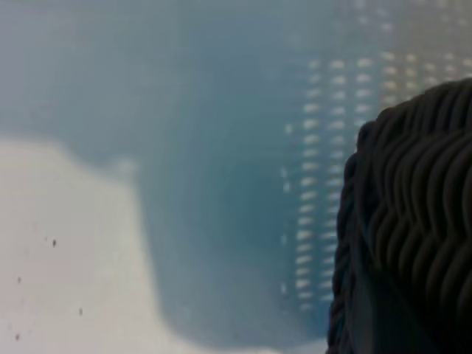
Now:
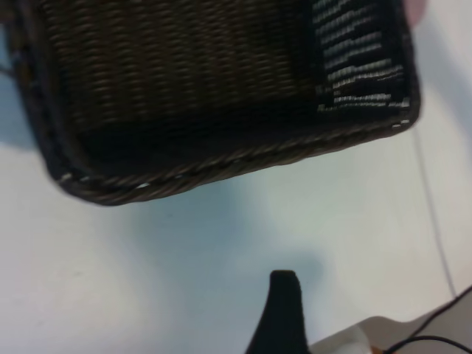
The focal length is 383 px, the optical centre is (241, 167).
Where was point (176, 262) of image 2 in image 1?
out of view
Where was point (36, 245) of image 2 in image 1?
out of view
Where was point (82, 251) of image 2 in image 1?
out of view
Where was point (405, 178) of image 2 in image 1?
out of view
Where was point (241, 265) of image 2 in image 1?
out of view
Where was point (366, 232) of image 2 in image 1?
out of view
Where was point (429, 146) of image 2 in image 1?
out of view
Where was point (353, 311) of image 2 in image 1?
out of view
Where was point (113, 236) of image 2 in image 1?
out of view
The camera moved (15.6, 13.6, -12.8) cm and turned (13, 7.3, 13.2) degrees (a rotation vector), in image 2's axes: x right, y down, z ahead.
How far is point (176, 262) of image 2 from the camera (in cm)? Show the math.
In image 1: out of view, so can't triangulate
Depth ≈ 34.9 cm
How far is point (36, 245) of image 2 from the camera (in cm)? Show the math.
In image 1: out of view, so can't triangulate
Depth ≈ 29.4 cm
